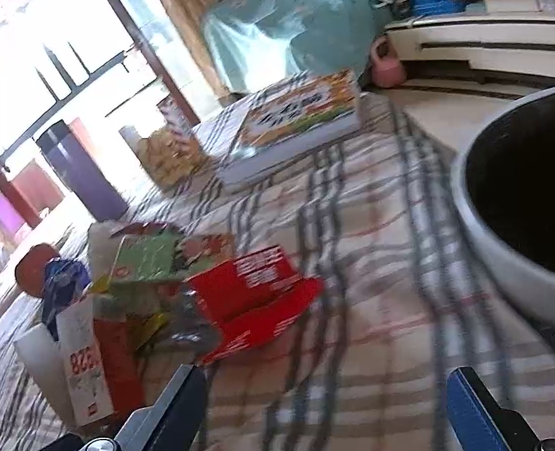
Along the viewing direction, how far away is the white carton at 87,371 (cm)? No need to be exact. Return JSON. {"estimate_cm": 23}
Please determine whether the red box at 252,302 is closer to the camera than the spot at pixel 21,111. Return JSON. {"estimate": true}
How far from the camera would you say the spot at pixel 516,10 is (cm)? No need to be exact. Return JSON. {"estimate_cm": 106}
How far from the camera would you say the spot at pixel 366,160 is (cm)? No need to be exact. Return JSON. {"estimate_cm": 30}
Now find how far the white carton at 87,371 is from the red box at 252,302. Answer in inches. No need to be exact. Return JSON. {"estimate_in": 5}
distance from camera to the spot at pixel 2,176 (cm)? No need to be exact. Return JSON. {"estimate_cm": 223}
